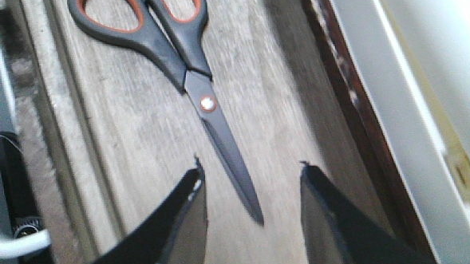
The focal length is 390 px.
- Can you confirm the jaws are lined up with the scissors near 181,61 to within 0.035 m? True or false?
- false
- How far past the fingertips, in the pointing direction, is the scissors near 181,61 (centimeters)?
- The scissors near 181,61 is 14.7 cm ahead.
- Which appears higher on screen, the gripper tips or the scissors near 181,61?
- The scissors near 181,61 is higher in the picture.
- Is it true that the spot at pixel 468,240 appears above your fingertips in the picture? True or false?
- False.
